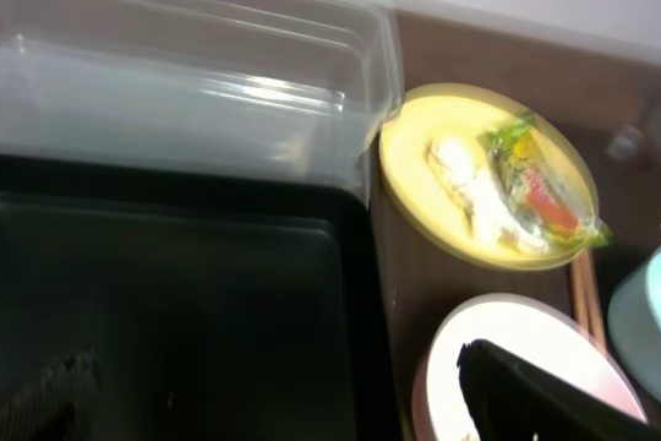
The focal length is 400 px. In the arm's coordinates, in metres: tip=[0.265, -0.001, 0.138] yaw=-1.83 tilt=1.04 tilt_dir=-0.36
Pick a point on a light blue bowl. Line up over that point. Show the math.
Light blue bowl: pixel (638, 301)
Going straight down, the gripper lands at: (230, 427)
Error right in the image ≈ 0.258 m
Error up in the image ≈ 0.074 m
Image right, in the arm's axes = (cos(yaw), sin(yaw)) = (cos(-1.83), sin(-1.83)) = (-0.256, -0.967)
Image up, in the arm's axes = (-sin(yaw), cos(yaw)) = (0.967, -0.256)
Move = error right × image right + error up × image up = 0.258 × (-0.256, -0.967) + 0.074 × (0.967, -0.256) = (0.006, -0.268) m
Target = tip + move = (0.265, -0.001) + (0.006, -0.268) = (0.271, -0.269) m
Distance to move = √(0.006² + (-0.268)²) = 0.268 m
Already lined up (within 0.02 m)? 0.268 ≥ 0.02, so no
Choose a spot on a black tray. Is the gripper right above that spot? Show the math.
Black tray: pixel (197, 275)
Going straight down, the gripper lands at: (230, 427)
Error right in the image ≈ -0.028 m
Error up in the image ≈ 0.089 m
Image right, in the arm's axes = (cos(yaw), sin(yaw)) = (cos(-1.83), sin(-1.83)) = (-0.256, -0.967)
Image up, in the arm's axes = (-sin(yaw), cos(yaw)) = (0.967, -0.256)
Move = error right × image right + error up × image up = -0.028 × (-0.256, -0.967) + 0.089 × (0.967, -0.256) = (0.093, 0.004) m
Target = tip + move = (0.265, -0.001) + (0.093, 0.004) = (0.358, 0.003) m
Distance to move = √(0.093² + 0.004²) = 0.093 m
Lined up (within 0.02 m)? 0.093 ≥ 0.02, so no
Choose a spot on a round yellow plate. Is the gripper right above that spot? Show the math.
Round yellow plate: pixel (448, 109)
Going straight down, the gripper lands at: (230, 427)
Error right in the image ≈ 0.185 m
Error up in the image ≈ 0.273 m
Image right, in the arm's axes = (cos(yaw), sin(yaw)) = (cos(-1.83), sin(-1.83)) = (-0.256, -0.967)
Image up, in the arm's axes = (-sin(yaw), cos(yaw)) = (0.967, -0.256)
Move = error right × image right + error up × image up = 0.185 × (-0.256, -0.967) + 0.273 × (0.967, -0.256) = (0.217, -0.249) m
Target = tip + move = (0.265, -0.001) + (0.217, -0.249) = (0.482, -0.250) m
Distance to move = √(0.217² + (-0.249)²) = 0.330 m
Lined up (within 0.02 m)? 0.330 ≥ 0.02, so no
